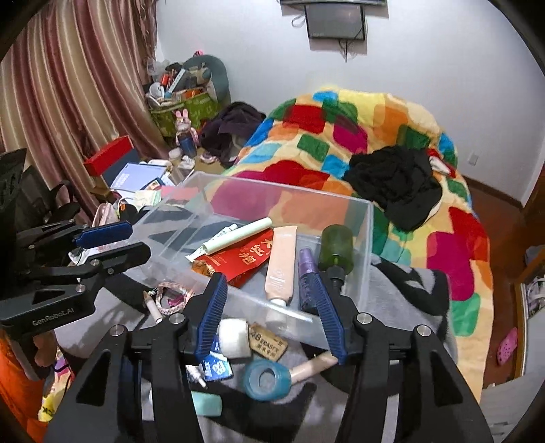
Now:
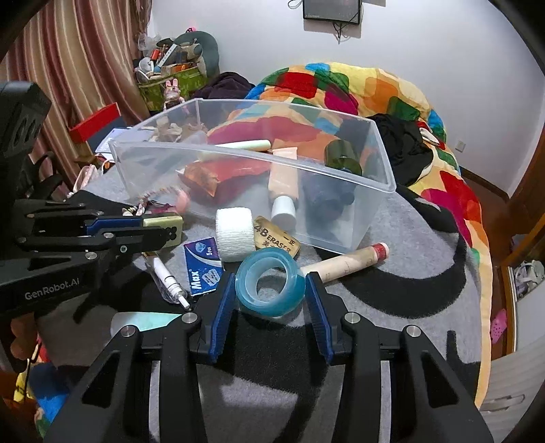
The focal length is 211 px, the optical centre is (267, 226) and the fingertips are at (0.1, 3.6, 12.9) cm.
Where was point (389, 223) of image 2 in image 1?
[375, 310]
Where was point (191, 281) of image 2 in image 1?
[205, 370]
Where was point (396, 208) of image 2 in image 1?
[384, 296]
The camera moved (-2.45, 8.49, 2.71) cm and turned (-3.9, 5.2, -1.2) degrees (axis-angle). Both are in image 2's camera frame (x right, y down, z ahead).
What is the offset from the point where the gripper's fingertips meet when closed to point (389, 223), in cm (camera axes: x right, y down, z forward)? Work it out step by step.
In image 1: (375, 310)
Lens distortion: too large to triangulate
Depth ≈ 18.6 cm
Right of the camera ≈ 12.2 cm
Down from the camera ≈ -0.3 cm
From the fingertips = (right, down, depth) − fingertips = (12.2, -0.3, 18.6) − (0.1, 3.6, 12.9) = (12.1, -3.9, 5.7) cm
Between the fingers? no
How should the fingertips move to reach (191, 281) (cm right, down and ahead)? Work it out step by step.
In image 1: (205, 370)
Lens distortion: too large to triangulate
Depth ≈ 13.3 cm
Right of the camera ≈ -5.1 cm
Down from the camera ≈ 3.8 cm
From the fingertips = (right, down, depth) − fingertips = (-5.1, 3.8, 13.3) − (0.1, 3.6, 12.9) = (-5.2, 0.2, 0.4) cm
Between the fingers? no
